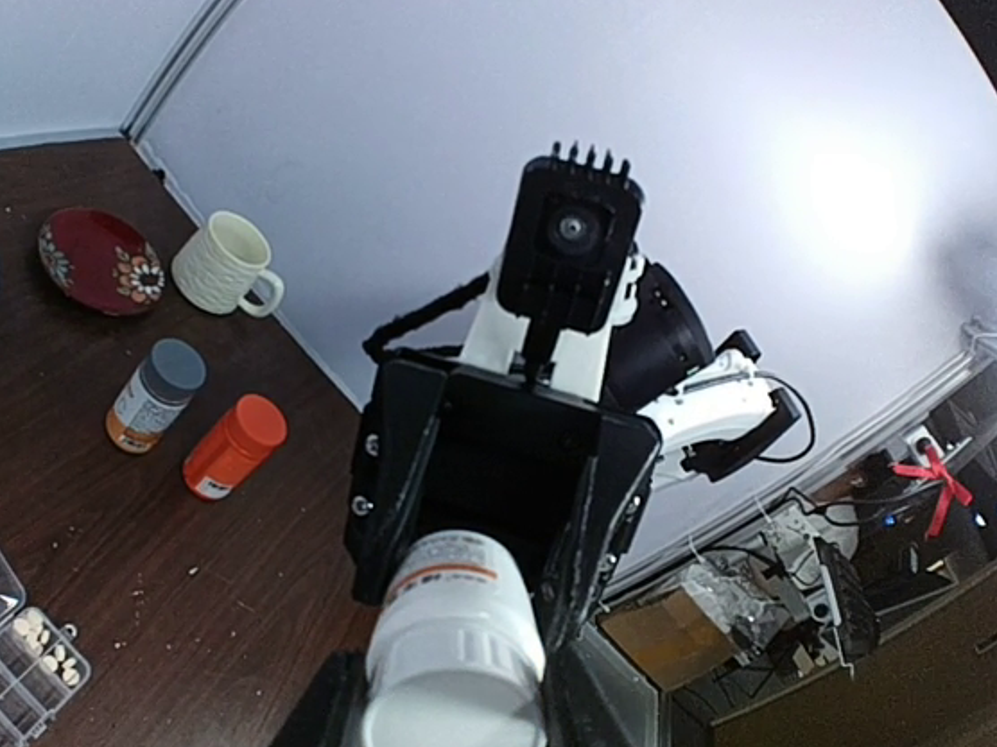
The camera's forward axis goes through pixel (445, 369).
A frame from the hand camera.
[request] Estimate the camera-relative 3D coordinates of the white bottle. Units: inches. Axes: x right, y down, z forward.
[reply] 0.1, 1.7, 3.2
[request] Give the 3D coordinates of the patterned mug relative to the camera origin, in inches, with the axis convention x right, y down, z forward.
[reply] -10.0, -4.8, 25.3
